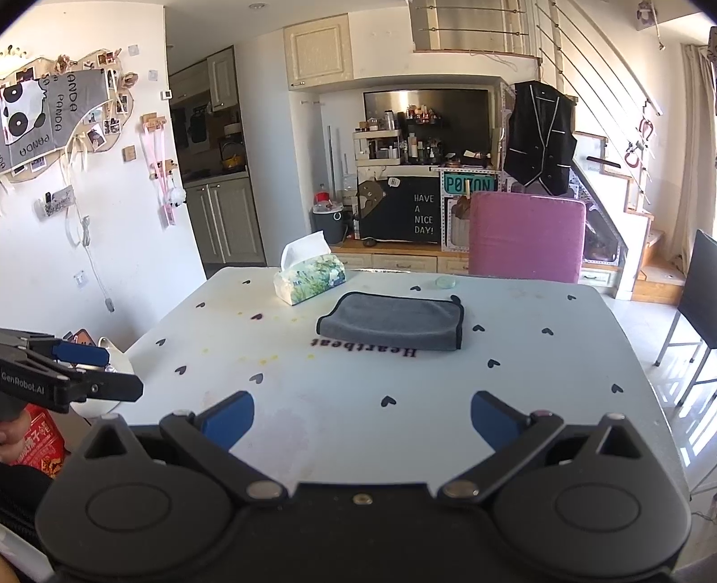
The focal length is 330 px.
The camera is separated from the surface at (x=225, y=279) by 1022mm.
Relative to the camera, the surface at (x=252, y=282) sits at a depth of 979mm.
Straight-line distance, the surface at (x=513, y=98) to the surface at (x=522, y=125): 185mm.
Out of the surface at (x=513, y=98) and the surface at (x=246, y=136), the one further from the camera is the surface at (x=246, y=136).
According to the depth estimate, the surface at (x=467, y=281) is 868mm from the camera.
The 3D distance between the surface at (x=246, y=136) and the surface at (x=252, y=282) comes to 1829mm.
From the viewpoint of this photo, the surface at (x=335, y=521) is 47mm away.
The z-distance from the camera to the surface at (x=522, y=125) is 1689mm.
